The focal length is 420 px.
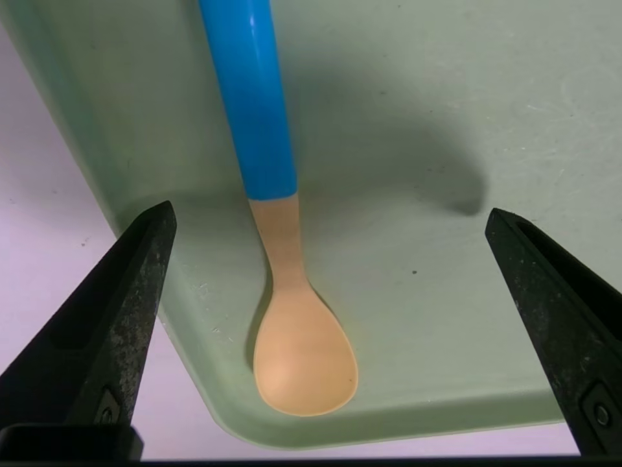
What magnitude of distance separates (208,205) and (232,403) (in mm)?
102

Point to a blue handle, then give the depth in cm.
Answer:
[255, 113], 10.0 cm

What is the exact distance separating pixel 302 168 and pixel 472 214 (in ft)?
0.187

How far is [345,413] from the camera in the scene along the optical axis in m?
0.194

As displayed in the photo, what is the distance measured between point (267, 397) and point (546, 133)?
13.7 centimetres

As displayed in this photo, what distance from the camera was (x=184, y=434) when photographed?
207 mm

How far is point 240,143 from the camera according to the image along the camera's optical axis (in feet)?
0.344

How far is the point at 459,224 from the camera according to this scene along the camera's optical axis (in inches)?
5.44

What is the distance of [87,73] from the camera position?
0.109 meters

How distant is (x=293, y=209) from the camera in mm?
119

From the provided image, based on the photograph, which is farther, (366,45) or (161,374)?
(161,374)

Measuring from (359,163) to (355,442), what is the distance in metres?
0.135

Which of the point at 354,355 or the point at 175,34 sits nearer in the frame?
the point at 175,34

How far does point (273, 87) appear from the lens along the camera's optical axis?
97mm

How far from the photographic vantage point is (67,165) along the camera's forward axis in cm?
12.6

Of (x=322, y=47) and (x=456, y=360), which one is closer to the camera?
(x=322, y=47)

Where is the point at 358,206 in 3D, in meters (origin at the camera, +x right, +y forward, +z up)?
(0.015, 0.133, 0.009)

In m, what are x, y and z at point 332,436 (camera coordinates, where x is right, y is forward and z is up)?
(0.010, 0.194, -0.095)
